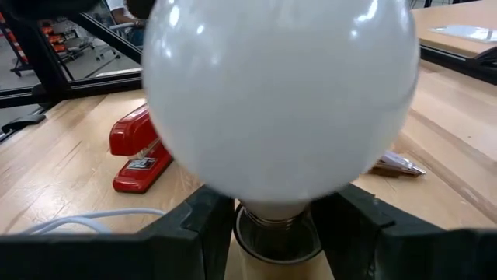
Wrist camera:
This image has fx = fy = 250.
- Current distance from fingertips to the white lightbulb in cm? Number only.
= 6
